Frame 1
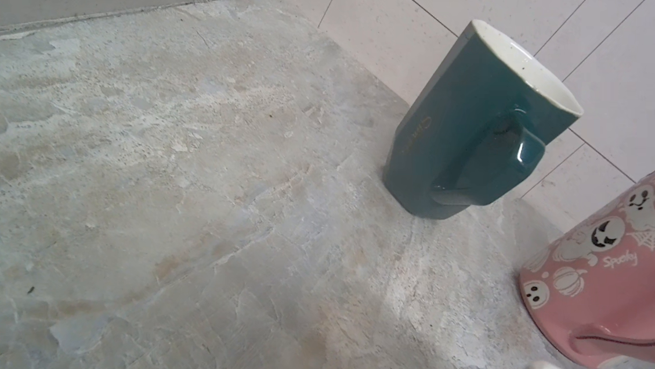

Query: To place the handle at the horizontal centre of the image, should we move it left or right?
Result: Left
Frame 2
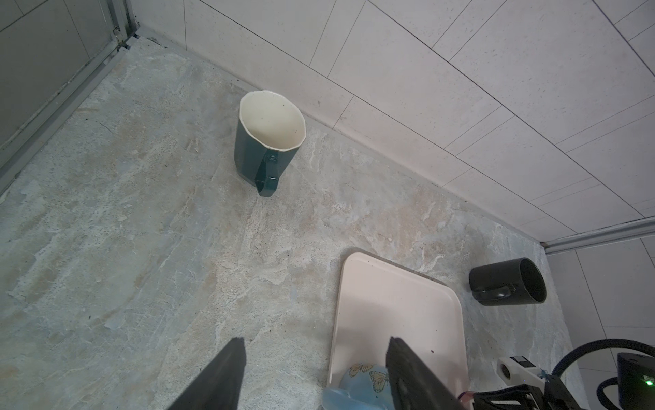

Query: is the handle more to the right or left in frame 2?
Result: Right
